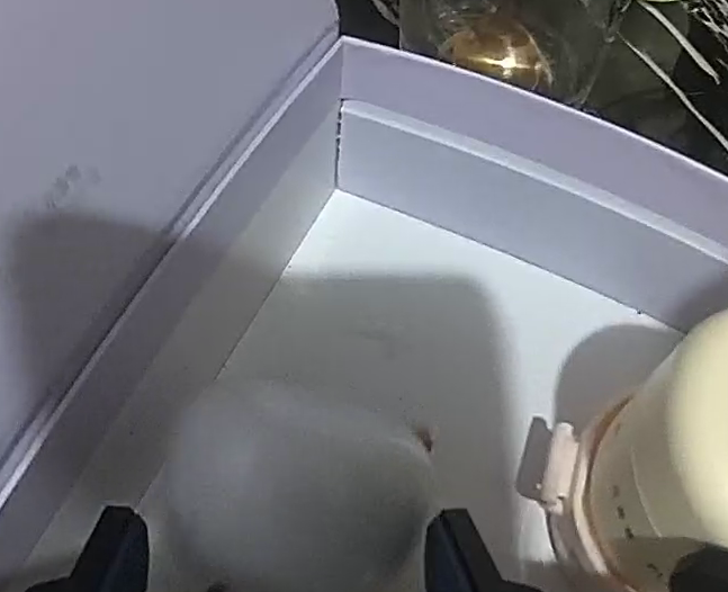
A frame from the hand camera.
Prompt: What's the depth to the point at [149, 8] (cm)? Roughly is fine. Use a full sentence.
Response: The z-distance from the camera to the point at [149, 8] is 11 centimeters.

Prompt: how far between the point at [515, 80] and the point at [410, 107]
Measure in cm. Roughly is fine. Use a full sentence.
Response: The straight-line distance between the point at [515, 80] and the point at [410, 107] is 6 centimeters.

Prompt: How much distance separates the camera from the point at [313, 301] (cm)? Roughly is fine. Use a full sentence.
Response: From the lens, the point at [313, 301] is about 19 centimeters away.

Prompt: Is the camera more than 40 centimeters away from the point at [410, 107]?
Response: No.

